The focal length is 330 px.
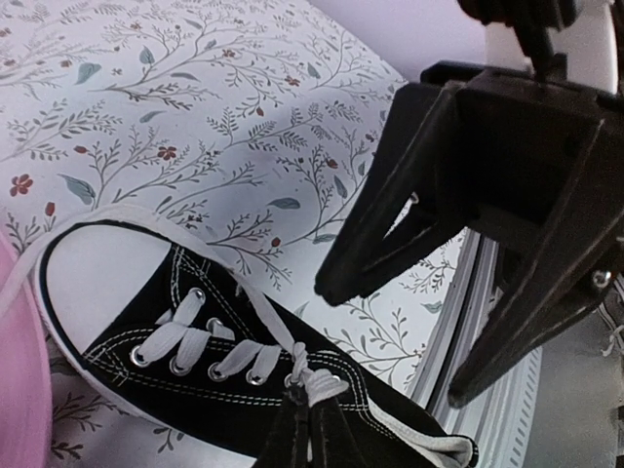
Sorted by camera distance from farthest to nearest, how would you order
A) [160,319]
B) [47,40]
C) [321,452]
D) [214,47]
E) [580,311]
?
[214,47]
[47,40]
[160,319]
[580,311]
[321,452]

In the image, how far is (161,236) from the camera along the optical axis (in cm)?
14.8

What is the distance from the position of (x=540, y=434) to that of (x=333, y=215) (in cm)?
32.4

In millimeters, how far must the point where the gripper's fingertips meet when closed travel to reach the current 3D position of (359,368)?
65

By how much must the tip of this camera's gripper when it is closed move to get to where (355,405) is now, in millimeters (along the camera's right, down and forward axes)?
(22, 33, 50)

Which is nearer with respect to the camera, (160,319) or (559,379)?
(160,319)

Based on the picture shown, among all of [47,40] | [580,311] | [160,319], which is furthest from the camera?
[47,40]

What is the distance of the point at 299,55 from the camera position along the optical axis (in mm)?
377

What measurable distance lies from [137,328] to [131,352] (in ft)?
0.035

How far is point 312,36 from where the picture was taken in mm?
427

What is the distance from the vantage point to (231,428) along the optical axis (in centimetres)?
12.5

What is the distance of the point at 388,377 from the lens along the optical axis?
209 millimetres

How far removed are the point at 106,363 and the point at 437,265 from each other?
273 millimetres

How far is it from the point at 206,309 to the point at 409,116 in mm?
118

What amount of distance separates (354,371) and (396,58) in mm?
546

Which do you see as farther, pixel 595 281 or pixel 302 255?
pixel 302 255

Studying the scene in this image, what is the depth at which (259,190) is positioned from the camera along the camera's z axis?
9.39 inches

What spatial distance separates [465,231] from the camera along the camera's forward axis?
35.3 centimetres

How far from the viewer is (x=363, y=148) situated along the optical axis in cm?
33.1

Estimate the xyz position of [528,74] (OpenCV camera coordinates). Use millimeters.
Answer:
(78, -55, 91)

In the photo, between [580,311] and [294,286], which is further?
[294,286]

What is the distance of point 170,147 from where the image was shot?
219mm

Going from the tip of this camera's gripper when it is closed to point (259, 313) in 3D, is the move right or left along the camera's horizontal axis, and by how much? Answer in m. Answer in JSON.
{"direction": "left", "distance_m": 0.024}

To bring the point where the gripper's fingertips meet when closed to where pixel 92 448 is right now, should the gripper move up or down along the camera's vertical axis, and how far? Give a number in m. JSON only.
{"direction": "down", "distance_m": 0.052}

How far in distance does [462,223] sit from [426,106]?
2.20 inches

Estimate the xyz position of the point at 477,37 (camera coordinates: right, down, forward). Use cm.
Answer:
(28.0, -31.9, 44.2)

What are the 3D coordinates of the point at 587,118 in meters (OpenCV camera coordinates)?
(0.076, -0.030, 0.065)
